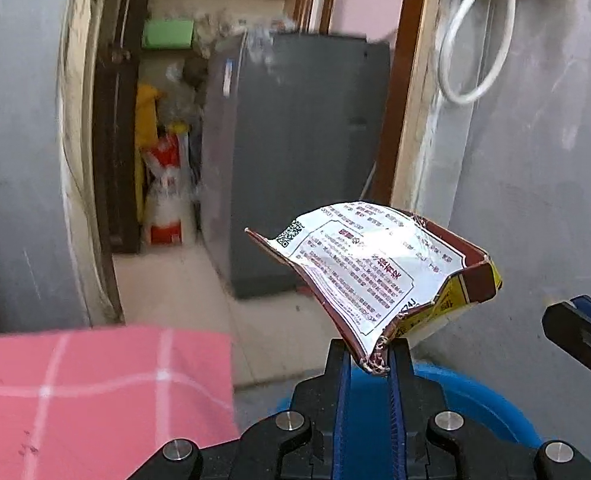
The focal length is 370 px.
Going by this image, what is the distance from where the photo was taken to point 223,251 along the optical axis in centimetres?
120.5

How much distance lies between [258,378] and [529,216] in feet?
2.47

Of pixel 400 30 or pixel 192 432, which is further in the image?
pixel 400 30

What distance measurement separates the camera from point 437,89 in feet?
2.31

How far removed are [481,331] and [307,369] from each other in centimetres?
46.4

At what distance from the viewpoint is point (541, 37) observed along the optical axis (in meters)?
0.52

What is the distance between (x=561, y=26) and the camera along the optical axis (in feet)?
1.54

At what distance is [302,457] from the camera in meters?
0.07

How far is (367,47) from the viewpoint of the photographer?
1.00 m

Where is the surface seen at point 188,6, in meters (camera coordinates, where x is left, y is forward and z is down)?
(0.598, 1.521, -1.172)

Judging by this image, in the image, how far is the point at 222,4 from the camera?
1.58m

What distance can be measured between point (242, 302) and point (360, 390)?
2.875 ft

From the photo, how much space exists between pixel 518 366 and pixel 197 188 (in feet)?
4.56

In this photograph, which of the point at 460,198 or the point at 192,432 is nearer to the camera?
the point at 192,432

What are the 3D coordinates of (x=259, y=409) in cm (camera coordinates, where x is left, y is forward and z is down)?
(9.7, 80.0, 39.9)

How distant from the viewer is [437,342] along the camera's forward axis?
0.91 meters

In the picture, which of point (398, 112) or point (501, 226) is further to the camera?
point (398, 112)

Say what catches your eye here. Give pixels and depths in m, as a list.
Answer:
- blue bin (487,409): 0.311 m
